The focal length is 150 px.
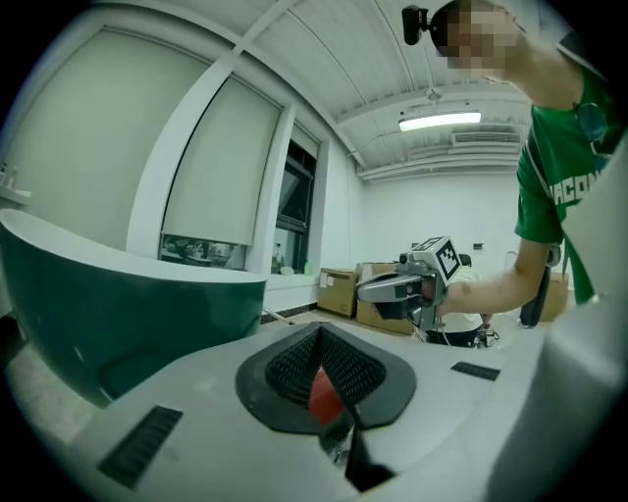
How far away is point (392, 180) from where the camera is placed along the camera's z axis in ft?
9.061

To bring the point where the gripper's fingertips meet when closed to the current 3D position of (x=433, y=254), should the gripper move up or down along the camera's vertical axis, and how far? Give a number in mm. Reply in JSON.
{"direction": "up", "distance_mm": 46}

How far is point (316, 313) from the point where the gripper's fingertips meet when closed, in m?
1.724

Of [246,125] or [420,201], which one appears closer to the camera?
[246,125]

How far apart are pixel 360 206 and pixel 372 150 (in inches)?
44.98

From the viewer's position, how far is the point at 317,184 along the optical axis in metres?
2.073

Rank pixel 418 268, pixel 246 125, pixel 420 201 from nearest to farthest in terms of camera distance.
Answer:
pixel 418 268 → pixel 246 125 → pixel 420 201

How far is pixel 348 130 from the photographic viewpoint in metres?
2.065

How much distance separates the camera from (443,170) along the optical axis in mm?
2099

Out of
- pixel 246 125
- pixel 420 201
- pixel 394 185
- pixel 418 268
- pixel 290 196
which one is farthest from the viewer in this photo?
pixel 394 185

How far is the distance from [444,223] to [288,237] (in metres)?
2.659

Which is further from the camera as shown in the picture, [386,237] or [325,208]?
[386,237]

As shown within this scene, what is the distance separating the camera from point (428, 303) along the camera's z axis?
0.643 ft

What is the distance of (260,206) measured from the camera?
1.372 meters

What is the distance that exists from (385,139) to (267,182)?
226.3 cm

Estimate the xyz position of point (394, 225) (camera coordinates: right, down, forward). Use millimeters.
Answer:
(1537, -462, 2682)

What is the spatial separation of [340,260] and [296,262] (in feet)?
2.187

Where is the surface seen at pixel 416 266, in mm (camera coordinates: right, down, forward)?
(167, 28, 219)

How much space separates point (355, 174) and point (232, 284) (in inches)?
119.49

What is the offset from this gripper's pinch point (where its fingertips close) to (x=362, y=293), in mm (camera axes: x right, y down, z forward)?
(61, 13, 100)

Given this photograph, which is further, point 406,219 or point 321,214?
point 406,219

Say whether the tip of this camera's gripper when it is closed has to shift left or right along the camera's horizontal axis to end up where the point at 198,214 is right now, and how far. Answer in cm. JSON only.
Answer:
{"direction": "left", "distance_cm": 93.0}

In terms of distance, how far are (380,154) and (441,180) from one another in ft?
4.251

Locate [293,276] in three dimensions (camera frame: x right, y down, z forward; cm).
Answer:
(-24.8, 30.3, 159.3)

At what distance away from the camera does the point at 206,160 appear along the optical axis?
0.951m

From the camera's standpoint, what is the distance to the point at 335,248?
2156 mm

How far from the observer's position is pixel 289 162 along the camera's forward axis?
1762mm
